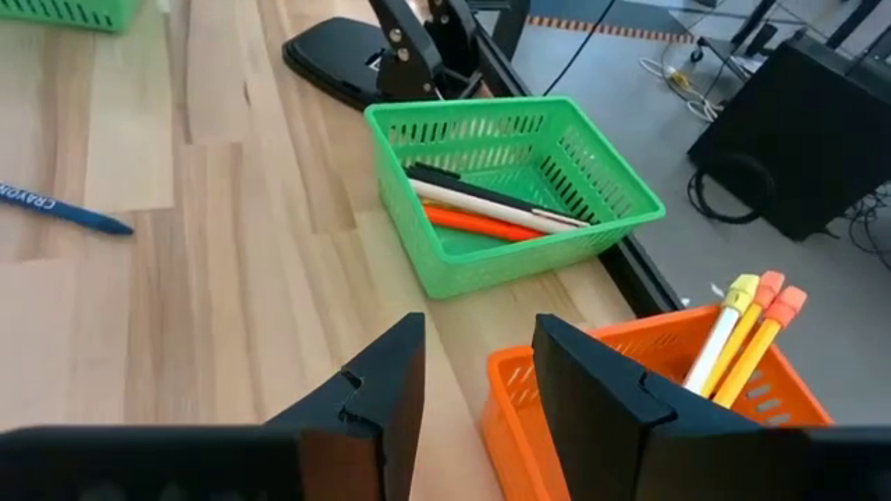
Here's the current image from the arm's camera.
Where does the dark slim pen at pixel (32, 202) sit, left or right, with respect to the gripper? My answer: left.
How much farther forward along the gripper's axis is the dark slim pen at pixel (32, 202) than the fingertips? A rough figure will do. Approximately 12 centimetres.
